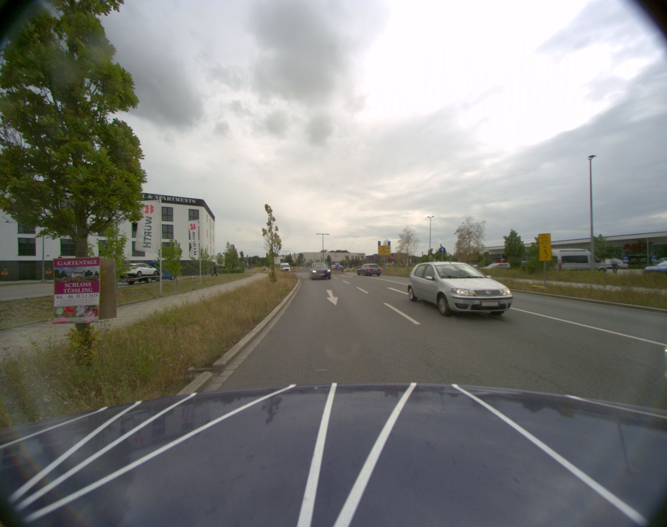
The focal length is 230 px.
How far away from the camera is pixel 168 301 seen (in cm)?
1039

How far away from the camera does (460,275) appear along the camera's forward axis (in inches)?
304

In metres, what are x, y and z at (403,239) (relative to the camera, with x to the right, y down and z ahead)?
(12.01, -4.56, 41.06)

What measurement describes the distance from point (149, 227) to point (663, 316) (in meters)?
25.4

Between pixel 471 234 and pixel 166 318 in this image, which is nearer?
pixel 166 318

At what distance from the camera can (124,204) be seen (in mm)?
3266

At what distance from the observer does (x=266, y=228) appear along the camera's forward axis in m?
15.7

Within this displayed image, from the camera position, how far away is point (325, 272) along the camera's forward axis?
74.1 feet

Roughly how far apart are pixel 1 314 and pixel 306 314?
15.1 m

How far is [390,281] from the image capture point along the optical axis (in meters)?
19.4

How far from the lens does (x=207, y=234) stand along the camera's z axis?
4773 cm

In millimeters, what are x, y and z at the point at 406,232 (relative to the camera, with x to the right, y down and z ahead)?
(12741, -5918, 41547)

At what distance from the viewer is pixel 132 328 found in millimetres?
5660

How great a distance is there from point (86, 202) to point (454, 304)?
683cm

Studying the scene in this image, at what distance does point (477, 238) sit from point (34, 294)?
1516 inches

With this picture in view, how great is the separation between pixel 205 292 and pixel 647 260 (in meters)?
74.4

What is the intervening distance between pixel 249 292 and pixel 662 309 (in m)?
15.2

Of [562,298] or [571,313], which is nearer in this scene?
[571,313]

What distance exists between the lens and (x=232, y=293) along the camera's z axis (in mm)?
11326

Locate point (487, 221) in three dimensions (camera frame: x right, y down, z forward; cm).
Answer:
(1684, -486, 2587)

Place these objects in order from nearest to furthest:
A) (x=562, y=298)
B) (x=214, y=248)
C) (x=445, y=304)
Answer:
(x=445, y=304) < (x=562, y=298) < (x=214, y=248)

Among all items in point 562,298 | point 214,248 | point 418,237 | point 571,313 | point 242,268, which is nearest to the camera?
point 571,313

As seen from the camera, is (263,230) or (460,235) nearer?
(263,230)
